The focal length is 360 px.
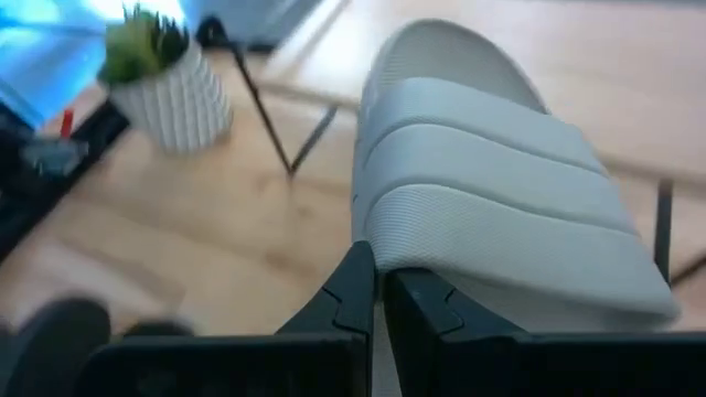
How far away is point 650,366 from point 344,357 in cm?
3.1

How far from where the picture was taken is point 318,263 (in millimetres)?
399

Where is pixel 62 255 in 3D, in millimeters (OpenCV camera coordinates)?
(-384, 76, 472)

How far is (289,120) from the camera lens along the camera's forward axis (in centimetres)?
54.5

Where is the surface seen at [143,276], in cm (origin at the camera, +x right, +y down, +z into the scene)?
(-25.0, 9.4, 43.0)

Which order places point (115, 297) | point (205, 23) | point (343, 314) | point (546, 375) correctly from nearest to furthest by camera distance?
point (546, 375), point (343, 314), point (115, 297), point (205, 23)

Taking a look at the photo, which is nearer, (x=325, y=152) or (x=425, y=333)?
(x=425, y=333)

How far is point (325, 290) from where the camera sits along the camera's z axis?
0.074 meters

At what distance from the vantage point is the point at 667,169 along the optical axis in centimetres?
34.9

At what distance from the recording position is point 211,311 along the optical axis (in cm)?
38.8

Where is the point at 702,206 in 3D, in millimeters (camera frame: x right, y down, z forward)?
(351, 8, 353)

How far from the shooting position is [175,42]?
44.9 centimetres

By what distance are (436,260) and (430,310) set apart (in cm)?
3.3

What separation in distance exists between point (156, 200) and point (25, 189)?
0.180 m

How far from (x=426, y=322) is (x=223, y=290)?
0.378 m

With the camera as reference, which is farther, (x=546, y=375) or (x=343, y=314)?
(x=343, y=314)

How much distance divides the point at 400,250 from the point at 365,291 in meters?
0.026

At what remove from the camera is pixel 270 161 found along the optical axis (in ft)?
1.647

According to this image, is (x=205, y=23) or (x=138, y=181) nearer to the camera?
(x=138, y=181)

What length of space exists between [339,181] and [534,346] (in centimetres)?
42.7

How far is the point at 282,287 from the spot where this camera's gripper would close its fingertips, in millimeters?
304

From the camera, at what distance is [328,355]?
0.113ft

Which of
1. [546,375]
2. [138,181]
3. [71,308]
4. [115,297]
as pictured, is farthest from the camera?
[138,181]

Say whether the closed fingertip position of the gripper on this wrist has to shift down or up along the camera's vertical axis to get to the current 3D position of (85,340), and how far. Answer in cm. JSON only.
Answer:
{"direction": "down", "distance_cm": 12.1}

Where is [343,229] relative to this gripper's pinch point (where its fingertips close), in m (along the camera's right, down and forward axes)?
(-0.019, 0.018, 0.309)

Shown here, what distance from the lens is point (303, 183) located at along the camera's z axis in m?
0.469

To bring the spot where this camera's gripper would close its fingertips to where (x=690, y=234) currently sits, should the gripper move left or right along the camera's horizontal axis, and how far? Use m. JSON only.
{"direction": "right", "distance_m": 0.316}
